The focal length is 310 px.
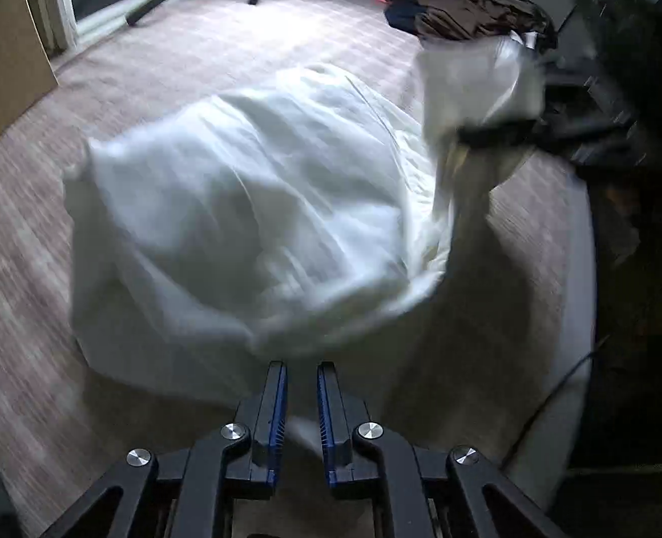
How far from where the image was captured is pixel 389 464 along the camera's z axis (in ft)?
0.203

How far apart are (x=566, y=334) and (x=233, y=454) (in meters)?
0.291

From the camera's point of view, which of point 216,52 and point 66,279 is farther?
point 216,52

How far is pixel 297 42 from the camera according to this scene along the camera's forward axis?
0.294 meters

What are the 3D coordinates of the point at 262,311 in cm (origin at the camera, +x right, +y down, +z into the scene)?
(-2.9, 1.8, 13.0)

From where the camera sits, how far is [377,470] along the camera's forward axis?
6.4 cm

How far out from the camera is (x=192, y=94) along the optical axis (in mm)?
221

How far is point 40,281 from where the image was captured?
131mm

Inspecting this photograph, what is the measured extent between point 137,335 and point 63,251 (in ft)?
0.283

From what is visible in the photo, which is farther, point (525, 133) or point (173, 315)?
point (525, 133)

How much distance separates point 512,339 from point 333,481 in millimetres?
195

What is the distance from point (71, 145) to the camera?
174 millimetres

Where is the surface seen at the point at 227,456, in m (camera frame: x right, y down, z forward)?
(-0.025, 0.046, 0.063)

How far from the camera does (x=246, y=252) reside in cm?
13.3

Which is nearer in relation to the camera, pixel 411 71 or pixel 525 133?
pixel 525 133

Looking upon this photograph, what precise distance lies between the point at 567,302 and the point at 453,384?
0.173m

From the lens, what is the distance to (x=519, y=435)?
0.564 feet

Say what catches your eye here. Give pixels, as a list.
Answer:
- white garment (258,220)
- cable (555,391)
